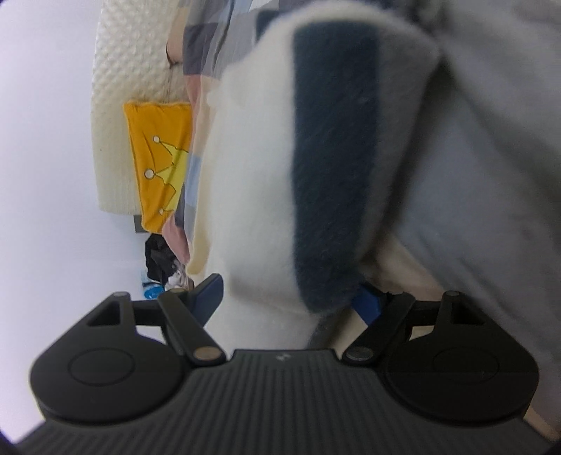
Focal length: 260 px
- How far from the camera would you say point (432, 232) is? Measure in mm.
= 112
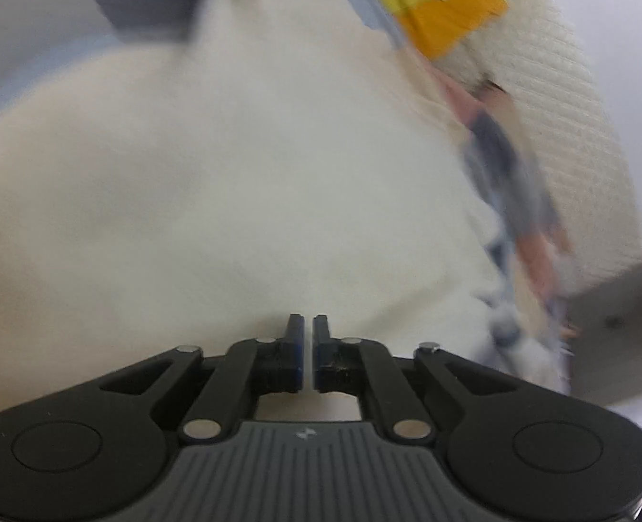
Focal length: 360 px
- How far from the camera would you say point (222, 159) is? Measure in mm.
= 179
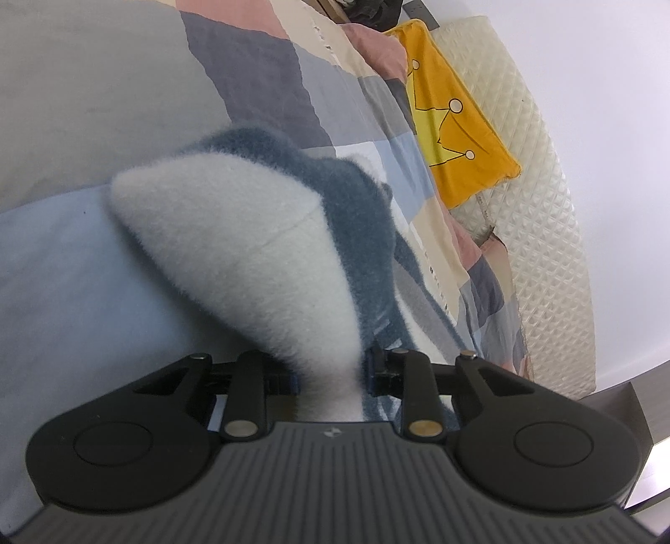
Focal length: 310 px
- How far from the camera would you say point (263, 382) is? Measure in mm.
= 85
